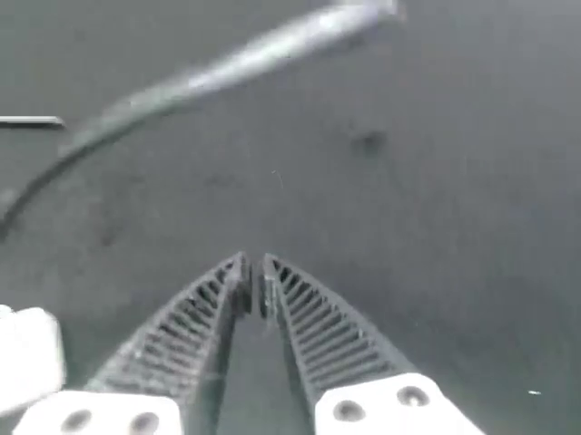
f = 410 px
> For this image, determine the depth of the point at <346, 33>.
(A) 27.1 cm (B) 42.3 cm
A
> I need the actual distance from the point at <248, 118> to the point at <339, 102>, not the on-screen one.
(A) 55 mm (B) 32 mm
A
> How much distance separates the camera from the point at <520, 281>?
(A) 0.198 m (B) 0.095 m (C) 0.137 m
A
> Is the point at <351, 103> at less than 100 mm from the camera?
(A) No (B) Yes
A
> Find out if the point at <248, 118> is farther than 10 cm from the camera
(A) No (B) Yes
B
